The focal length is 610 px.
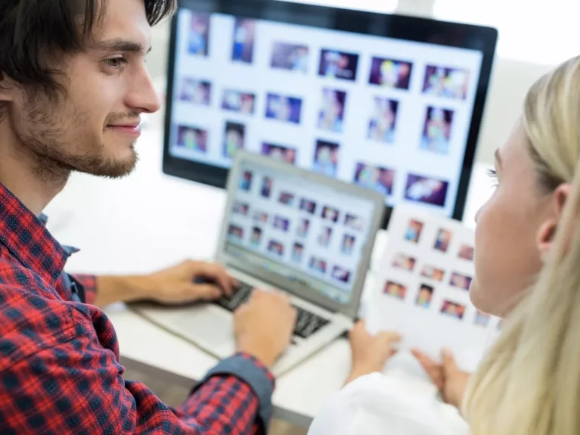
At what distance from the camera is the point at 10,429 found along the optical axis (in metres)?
0.57

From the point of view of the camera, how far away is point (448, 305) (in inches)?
38.7

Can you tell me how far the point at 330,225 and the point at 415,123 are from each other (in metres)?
0.24

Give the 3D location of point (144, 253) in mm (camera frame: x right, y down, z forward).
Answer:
(-294, 72, 1237)

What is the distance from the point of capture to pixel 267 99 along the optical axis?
1211mm

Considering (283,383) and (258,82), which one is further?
(258,82)

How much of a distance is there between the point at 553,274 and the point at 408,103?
619 mm

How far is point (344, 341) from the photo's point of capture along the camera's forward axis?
3.33 feet

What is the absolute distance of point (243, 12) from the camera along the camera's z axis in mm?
1179

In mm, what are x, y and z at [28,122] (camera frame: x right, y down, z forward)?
(-305, -111, 716)

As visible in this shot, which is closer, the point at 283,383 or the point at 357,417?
the point at 357,417

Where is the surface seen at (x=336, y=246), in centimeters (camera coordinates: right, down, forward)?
(8, 5, 105)

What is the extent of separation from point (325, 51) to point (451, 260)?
1.46 ft

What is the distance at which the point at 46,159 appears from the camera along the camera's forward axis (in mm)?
739

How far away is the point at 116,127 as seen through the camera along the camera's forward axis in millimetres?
783

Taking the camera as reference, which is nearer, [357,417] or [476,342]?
[357,417]

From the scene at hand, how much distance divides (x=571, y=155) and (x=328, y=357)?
559mm

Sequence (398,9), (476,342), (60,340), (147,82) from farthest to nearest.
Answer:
(398,9) → (476,342) → (147,82) → (60,340)

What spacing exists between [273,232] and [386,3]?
1.20 metres

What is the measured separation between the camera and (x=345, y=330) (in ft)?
3.36

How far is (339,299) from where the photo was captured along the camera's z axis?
1056 millimetres

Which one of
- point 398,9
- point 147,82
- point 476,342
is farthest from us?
point 398,9

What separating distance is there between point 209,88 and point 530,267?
32.9 inches
